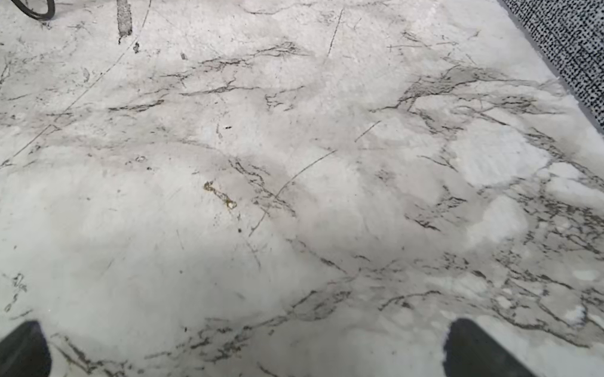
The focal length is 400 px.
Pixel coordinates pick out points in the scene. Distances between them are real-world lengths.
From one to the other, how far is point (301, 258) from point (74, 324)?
0.316ft

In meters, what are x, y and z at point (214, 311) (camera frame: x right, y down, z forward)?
(-0.037, 0.046, 0.170)

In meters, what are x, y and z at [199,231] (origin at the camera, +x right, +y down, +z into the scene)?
(-0.048, 0.018, 0.185)

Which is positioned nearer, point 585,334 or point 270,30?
point 585,334

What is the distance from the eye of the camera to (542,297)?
20.6 centimetres

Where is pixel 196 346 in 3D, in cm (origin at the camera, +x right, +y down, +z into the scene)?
(-4.3, 5.6, 16.3)

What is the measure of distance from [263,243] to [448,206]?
9.7 cm

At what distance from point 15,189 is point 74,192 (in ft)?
0.091

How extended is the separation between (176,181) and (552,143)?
21.7 centimetres

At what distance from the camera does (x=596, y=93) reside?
34.6 centimetres

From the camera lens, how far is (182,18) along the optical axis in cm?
25.1

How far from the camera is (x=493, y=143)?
0.811 feet

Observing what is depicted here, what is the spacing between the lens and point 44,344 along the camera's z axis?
9.5 centimetres

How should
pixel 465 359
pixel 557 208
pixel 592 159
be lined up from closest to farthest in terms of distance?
pixel 465 359 < pixel 557 208 < pixel 592 159

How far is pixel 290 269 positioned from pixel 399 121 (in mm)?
109

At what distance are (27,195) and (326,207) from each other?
0.142 m

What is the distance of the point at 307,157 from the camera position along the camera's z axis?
0.711 ft

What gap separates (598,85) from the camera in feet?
1.128

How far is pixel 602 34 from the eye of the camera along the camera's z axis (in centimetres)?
33.5

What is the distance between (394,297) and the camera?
0.190m

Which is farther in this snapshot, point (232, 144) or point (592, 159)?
point (592, 159)

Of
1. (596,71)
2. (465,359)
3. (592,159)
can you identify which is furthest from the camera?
(596,71)

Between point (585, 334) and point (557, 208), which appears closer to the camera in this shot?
point (585, 334)
